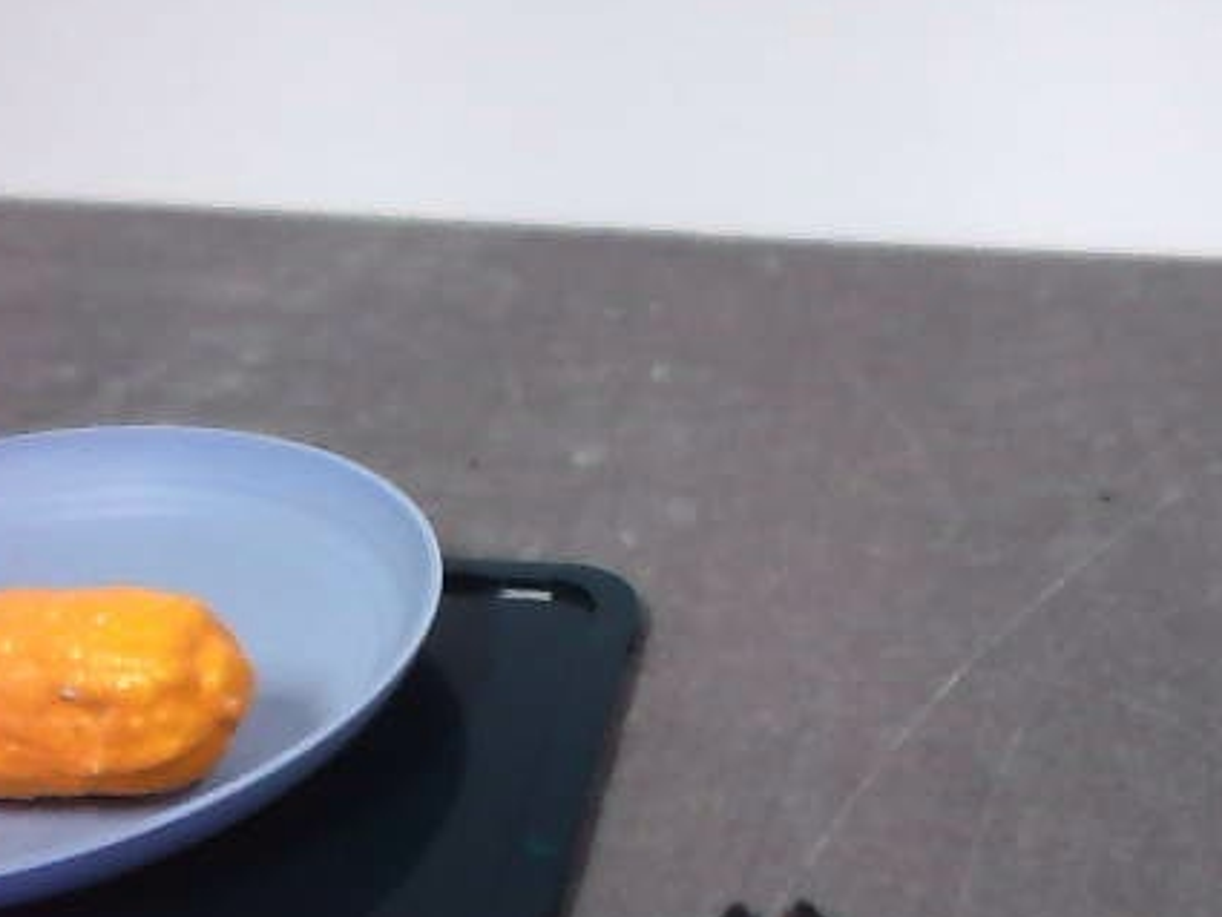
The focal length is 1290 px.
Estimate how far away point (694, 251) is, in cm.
67.8
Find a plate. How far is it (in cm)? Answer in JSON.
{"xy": [254, 536], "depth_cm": 38.6}
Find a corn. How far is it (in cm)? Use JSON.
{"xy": [27, 697], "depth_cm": 27.1}
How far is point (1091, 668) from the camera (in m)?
0.367
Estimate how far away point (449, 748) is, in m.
0.323
